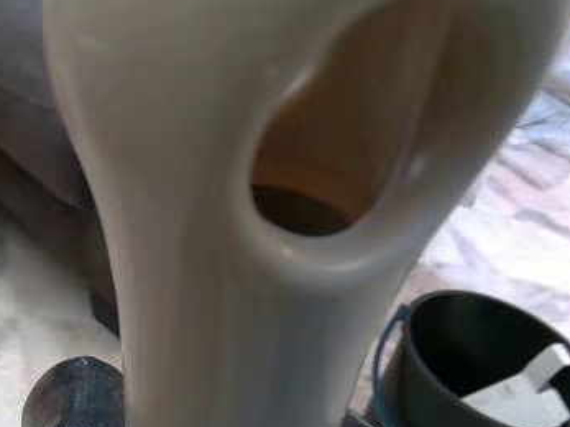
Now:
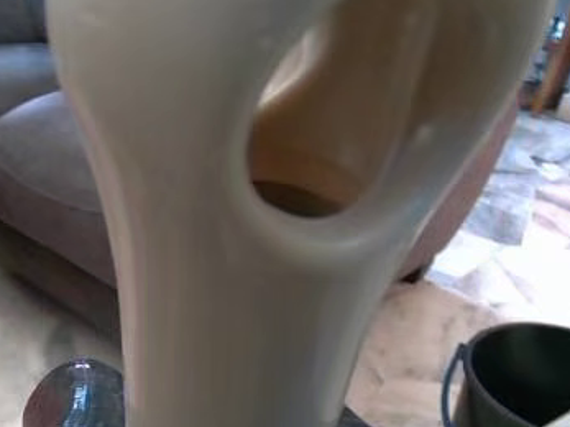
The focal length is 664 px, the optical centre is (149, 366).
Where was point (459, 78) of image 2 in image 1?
on the gripper
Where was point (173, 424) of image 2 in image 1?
on the gripper
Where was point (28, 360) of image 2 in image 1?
out of view
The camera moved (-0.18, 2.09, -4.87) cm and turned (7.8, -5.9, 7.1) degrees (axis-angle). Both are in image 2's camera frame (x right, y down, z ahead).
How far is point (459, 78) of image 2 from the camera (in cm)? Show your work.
Same point in image 1: it moves with the camera, so can't triangulate
Depth ≈ 6.1 cm
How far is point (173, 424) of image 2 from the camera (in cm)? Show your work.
Same point in image 1: it moves with the camera, so can't triangulate
Depth ≈ 6.1 cm
